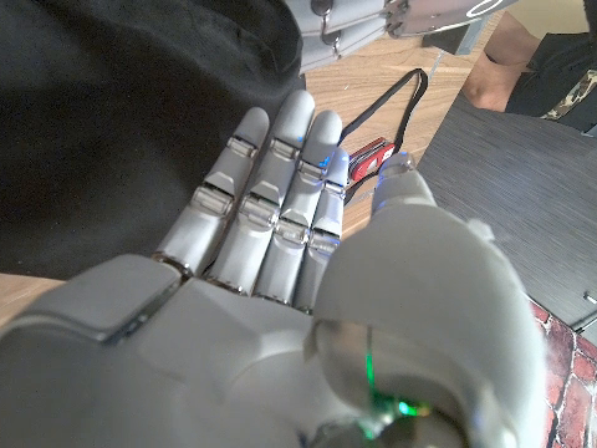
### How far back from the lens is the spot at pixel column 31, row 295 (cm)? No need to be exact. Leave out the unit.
21

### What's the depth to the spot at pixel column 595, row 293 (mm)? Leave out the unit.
1471

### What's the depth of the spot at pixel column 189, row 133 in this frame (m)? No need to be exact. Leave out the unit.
0.22

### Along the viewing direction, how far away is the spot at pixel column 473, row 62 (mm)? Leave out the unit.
612

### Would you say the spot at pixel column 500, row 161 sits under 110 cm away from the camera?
no

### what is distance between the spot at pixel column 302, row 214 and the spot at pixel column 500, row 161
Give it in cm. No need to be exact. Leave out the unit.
192

